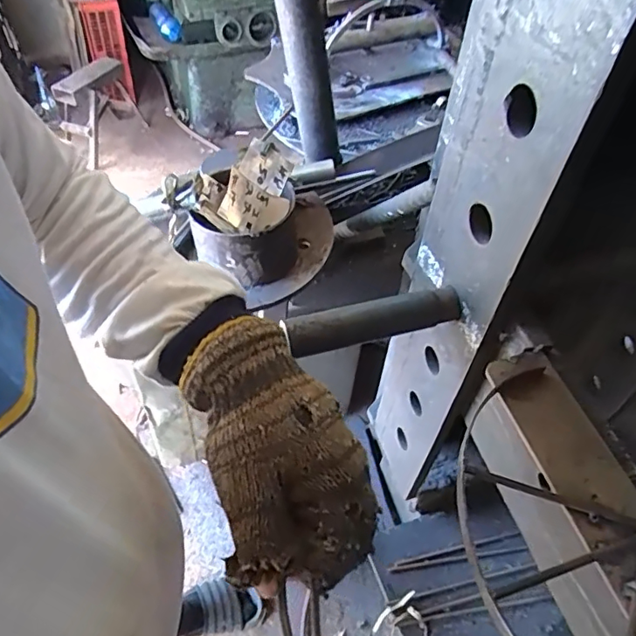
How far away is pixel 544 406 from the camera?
37.7cm

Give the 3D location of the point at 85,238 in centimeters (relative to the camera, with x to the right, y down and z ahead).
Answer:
(-15.2, -5.2, 34.8)

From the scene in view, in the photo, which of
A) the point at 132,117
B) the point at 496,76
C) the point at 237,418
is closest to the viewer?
the point at 237,418

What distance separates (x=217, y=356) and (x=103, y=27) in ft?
8.129

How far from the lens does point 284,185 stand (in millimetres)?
588

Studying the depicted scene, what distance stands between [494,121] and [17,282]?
1.042 ft

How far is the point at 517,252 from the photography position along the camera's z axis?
39.1 centimetres

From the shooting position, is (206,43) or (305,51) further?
(206,43)

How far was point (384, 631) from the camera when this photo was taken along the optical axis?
0.805m

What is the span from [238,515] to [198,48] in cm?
222.8

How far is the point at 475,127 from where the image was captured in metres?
0.404

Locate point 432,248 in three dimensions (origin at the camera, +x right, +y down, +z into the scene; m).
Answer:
(0.111, -0.067, 0.514)

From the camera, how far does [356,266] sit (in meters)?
0.744

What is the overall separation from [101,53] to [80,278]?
7.840 ft

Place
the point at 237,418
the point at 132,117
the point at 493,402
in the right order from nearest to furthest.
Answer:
the point at 237,418 < the point at 493,402 < the point at 132,117

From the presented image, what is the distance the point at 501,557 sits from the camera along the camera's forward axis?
868 millimetres

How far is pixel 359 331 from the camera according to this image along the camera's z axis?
472 mm

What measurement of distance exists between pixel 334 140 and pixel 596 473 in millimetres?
556

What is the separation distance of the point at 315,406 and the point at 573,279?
0.375 meters

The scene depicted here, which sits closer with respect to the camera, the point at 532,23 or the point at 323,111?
the point at 532,23

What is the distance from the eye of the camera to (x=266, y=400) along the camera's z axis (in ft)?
1.012

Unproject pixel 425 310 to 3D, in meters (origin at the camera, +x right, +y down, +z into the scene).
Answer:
(0.095, -0.007, 0.469)

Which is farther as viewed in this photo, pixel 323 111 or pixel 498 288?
pixel 323 111
